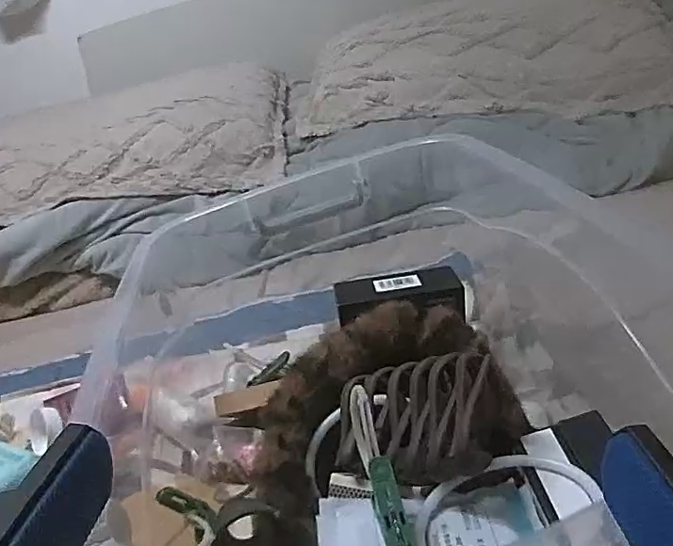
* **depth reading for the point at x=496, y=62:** 0.877 m
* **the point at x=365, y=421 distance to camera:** 0.270 m
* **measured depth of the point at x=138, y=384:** 0.300 m
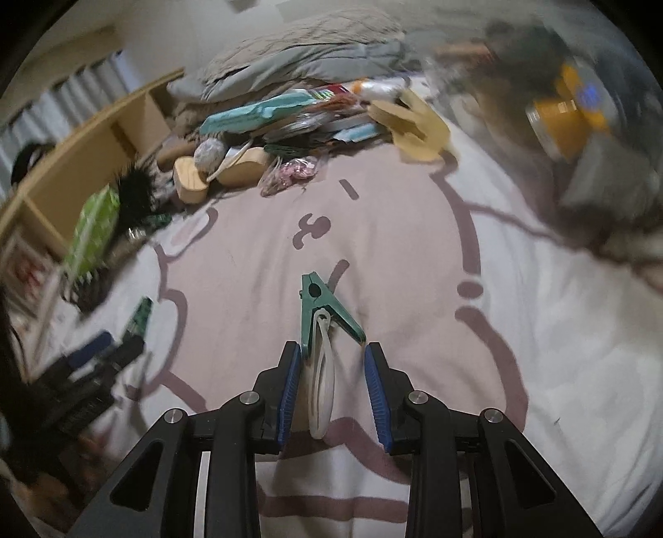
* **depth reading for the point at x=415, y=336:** 0.120 m
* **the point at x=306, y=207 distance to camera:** 0.213 m
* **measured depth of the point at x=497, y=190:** 0.164 m
